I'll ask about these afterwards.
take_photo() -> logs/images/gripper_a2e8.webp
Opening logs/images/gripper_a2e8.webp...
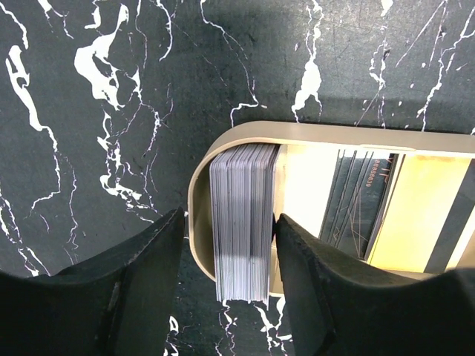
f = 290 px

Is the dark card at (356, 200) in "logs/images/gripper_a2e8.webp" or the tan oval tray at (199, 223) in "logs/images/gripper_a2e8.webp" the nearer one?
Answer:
Looks like the tan oval tray.
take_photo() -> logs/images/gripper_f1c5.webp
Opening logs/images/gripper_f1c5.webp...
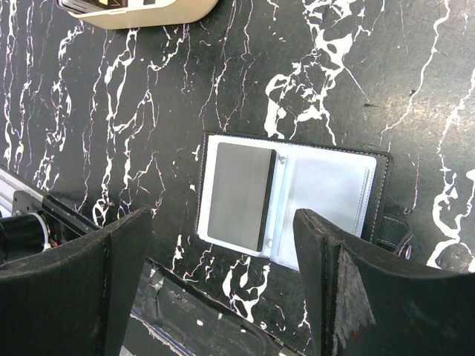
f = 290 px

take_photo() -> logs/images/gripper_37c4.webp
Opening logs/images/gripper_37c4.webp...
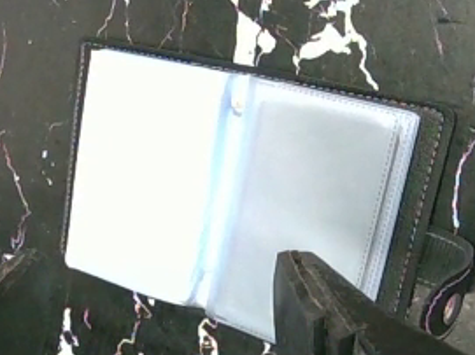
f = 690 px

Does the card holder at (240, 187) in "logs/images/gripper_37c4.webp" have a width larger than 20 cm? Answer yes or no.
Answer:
No.
